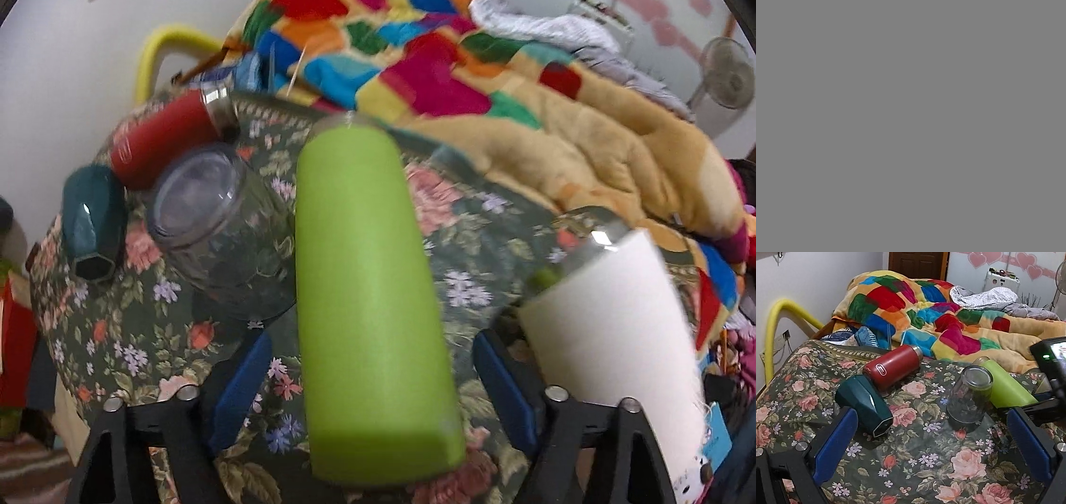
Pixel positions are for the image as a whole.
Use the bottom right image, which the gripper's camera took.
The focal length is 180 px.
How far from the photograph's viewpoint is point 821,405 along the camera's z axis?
366 millimetres

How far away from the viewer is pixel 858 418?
0.849 feet

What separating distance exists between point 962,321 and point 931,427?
624 millimetres

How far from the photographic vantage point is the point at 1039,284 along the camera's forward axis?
1.55 metres

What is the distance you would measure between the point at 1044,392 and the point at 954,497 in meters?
0.24

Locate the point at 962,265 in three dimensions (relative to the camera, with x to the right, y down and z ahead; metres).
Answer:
(0.570, -1.304, 1.740)

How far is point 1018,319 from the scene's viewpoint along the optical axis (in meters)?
0.68

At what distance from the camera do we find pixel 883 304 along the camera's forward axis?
2.274ft

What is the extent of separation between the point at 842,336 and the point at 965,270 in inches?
69.86

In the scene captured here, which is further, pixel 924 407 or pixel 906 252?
pixel 906 252

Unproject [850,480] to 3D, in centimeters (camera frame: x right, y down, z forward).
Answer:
(-9.4, 15.4, 22.9)

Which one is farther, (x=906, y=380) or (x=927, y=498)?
(x=906, y=380)

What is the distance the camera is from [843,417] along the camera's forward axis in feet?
0.34

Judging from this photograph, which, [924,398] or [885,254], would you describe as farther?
[885,254]

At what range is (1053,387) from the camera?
0.17 metres

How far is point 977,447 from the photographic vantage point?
0.878 ft

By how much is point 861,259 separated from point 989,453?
2349mm
